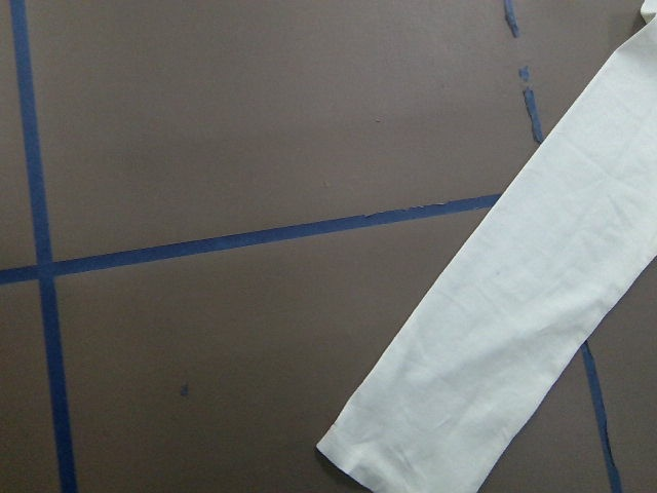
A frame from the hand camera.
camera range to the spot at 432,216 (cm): 38.8
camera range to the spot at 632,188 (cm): 42.9
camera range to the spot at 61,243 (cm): 33.2
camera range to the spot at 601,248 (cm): 41.3
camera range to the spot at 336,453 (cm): 34.4
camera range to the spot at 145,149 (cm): 35.2
